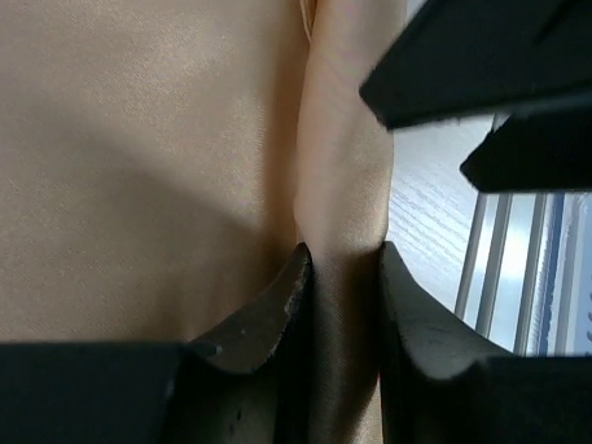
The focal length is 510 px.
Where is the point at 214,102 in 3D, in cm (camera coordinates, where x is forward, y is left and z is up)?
(14.5, 2.3, 3.4)

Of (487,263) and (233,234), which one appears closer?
(233,234)

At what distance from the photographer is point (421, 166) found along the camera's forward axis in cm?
19.7

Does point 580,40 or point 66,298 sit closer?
point 580,40

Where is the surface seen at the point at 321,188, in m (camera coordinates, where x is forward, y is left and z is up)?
(0.139, -0.007, 0.009)

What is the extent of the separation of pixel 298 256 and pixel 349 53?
0.06 meters

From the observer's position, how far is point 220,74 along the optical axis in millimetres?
147

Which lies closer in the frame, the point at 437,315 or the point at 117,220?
the point at 437,315

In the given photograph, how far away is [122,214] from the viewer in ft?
0.41

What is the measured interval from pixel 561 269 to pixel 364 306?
16.7 centimetres

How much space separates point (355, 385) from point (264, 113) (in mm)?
82

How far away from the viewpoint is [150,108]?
0.13m

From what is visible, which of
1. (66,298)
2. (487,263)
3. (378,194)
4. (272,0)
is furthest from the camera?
(487,263)

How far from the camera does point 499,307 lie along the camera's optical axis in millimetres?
216

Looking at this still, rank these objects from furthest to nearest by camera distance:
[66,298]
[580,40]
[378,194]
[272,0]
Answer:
[272,0]
[378,194]
[66,298]
[580,40]

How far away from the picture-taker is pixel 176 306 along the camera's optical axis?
0.433ft

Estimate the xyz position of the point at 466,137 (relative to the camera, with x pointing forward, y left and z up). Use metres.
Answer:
(0.218, -0.076, 0.037)

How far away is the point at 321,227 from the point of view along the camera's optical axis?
0.447 feet

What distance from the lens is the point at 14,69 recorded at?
0.378ft

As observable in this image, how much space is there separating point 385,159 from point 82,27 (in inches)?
3.35

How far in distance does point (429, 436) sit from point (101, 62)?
0.11m

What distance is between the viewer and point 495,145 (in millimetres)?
148
